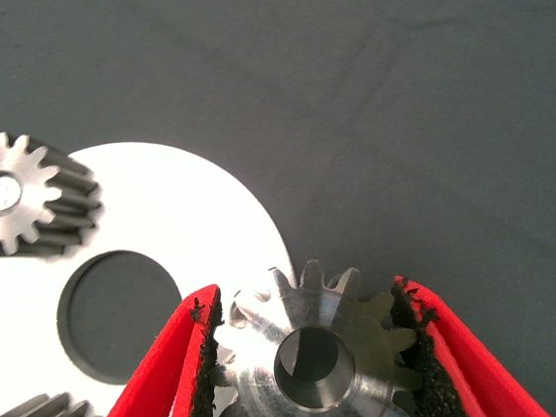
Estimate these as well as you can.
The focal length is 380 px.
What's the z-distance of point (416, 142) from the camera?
16.4 cm.

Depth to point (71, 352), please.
15.1 cm.

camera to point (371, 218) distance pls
16.0 cm.

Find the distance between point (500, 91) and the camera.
16.3 cm.

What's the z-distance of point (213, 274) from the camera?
15.0 cm.

